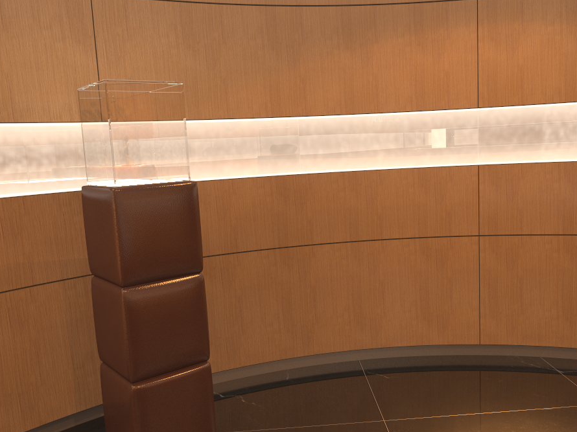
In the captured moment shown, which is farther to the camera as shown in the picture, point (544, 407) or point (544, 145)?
point (544, 145)

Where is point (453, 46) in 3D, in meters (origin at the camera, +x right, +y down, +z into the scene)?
(1.16, -1.19, 4.03)

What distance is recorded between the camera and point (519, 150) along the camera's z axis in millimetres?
4031

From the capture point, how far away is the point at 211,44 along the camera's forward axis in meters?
3.81

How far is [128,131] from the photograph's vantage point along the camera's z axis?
110 inches

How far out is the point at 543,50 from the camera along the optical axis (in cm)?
390

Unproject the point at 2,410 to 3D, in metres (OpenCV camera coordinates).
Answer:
(-1.59, 1.08, 3.22)

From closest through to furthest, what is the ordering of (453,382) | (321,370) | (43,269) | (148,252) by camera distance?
(148,252) < (43,269) < (453,382) < (321,370)

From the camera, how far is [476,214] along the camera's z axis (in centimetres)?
415

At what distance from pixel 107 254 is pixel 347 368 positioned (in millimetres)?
2138

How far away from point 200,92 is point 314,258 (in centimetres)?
140

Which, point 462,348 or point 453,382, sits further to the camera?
point 462,348

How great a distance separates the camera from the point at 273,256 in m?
4.10

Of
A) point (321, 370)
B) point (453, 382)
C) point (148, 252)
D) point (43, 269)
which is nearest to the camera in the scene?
point (148, 252)

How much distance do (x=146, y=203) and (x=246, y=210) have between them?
1.26m

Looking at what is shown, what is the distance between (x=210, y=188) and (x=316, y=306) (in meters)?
1.16

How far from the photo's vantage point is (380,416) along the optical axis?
3457 millimetres

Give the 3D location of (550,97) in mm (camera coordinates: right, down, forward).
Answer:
(1807, -818, 3925)

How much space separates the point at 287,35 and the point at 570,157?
6.97ft

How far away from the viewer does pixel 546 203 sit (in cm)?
402

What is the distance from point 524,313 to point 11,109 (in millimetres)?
3626

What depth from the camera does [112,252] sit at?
2.79 meters

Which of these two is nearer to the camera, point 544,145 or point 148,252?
point 148,252
